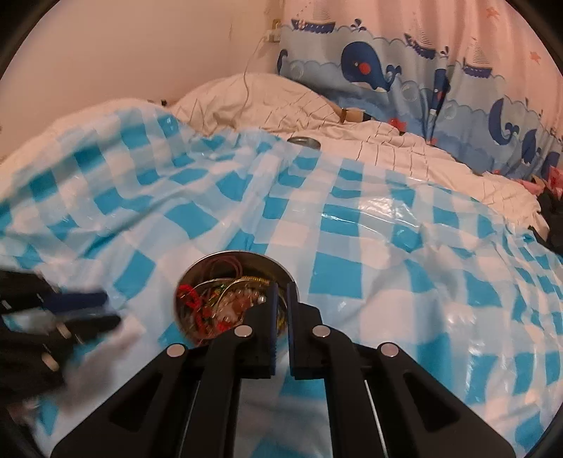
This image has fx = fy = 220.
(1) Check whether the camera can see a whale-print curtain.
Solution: Yes.
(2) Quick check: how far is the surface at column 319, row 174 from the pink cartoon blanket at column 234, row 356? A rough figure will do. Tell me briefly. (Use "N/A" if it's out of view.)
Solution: N/A
